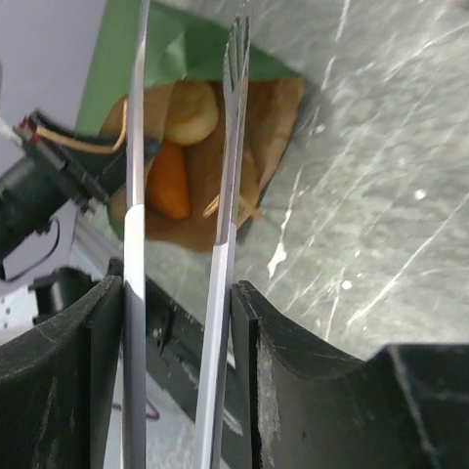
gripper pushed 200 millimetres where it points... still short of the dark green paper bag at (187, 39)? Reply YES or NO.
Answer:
YES
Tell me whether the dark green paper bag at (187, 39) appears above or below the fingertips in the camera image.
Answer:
above
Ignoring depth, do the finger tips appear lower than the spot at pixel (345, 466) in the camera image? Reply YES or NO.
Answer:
NO
